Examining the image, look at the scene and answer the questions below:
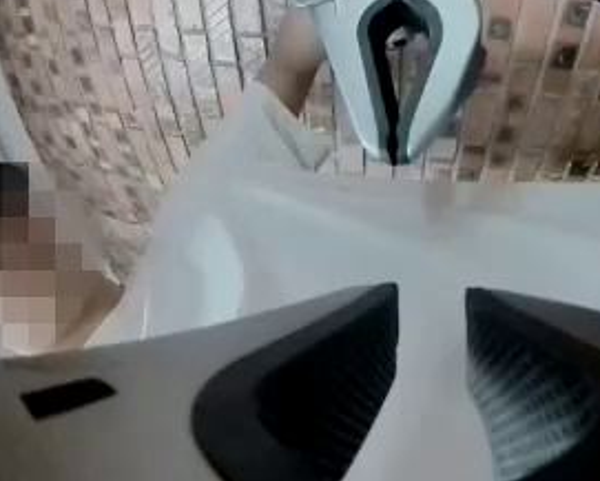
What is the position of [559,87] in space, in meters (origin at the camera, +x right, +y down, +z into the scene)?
(0.436, -0.242, 0.413)

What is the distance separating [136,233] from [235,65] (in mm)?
857

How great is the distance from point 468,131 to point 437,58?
48.7cm

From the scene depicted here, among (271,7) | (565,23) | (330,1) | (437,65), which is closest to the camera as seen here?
(437,65)

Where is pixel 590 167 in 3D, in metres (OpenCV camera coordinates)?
(0.592, -0.114, 0.515)

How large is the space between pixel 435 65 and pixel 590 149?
61.2 centimetres

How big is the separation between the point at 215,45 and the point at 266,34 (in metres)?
0.112

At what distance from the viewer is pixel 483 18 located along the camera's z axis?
376 millimetres

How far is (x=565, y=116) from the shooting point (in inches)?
17.73

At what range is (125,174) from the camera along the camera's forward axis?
995mm

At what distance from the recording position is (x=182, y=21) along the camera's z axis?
0.557m

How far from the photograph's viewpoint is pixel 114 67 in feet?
2.309

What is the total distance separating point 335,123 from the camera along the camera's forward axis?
0.628 metres

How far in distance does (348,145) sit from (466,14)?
540 mm

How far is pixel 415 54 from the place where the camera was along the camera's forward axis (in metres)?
0.473

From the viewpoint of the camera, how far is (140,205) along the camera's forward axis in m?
1.094

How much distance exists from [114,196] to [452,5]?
1.196 meters

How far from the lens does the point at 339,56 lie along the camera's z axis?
0.171 m

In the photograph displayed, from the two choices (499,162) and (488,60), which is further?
(499,162)

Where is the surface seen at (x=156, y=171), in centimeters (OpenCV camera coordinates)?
(-39.4, -16.5, 93.2)

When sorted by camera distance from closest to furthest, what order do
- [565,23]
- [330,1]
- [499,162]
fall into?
[330,1] < [565,23] < [499,162]

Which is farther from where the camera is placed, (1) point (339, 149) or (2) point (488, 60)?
(1) point (339, 149)

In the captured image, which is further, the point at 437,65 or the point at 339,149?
the point at 339,149
